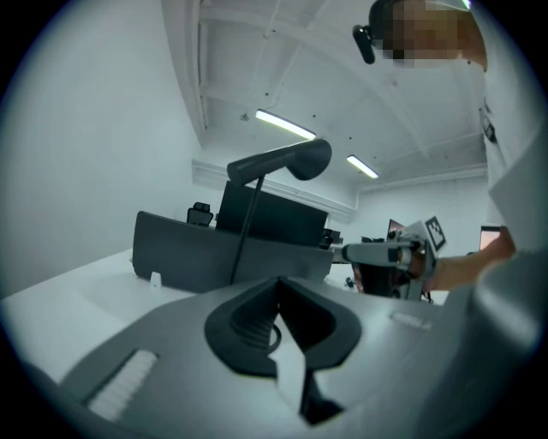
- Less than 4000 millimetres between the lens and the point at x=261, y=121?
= Yes
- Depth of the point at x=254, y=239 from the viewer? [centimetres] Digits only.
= 45.4
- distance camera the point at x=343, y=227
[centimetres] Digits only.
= 458.2
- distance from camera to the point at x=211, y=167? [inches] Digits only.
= 110.9
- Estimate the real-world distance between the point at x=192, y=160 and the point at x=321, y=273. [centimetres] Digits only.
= 324.7
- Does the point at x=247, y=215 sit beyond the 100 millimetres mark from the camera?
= Yes
